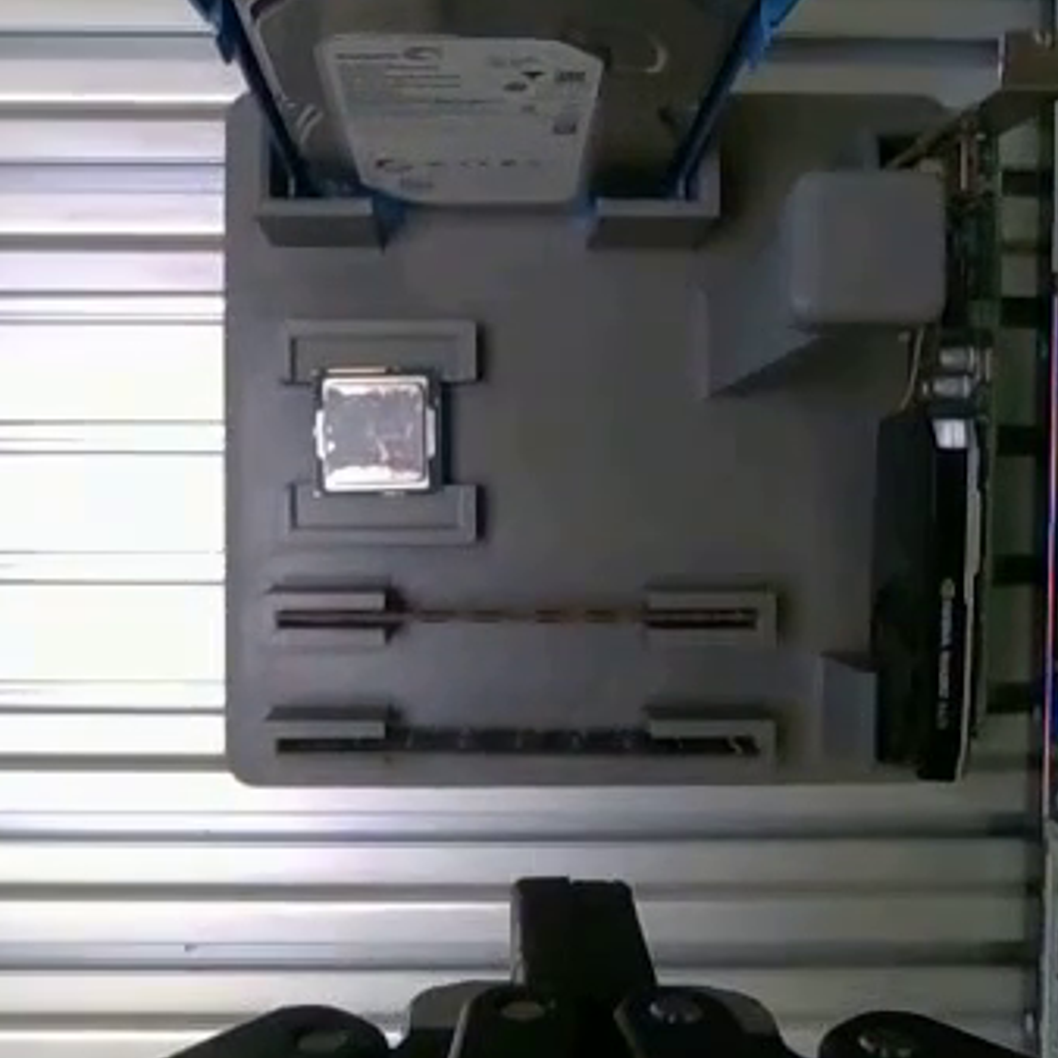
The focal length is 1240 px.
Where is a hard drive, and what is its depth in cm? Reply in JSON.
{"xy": [471, 73], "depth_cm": 26.3}
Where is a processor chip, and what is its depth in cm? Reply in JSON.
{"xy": [377, 436], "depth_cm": 35.3}
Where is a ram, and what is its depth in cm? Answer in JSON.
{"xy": [521, 615], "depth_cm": 36.5}
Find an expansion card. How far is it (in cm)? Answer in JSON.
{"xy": [921, 586], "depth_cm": 30.1}
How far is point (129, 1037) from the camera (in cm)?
37.5
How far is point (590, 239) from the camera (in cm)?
35.2
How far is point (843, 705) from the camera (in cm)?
35.2
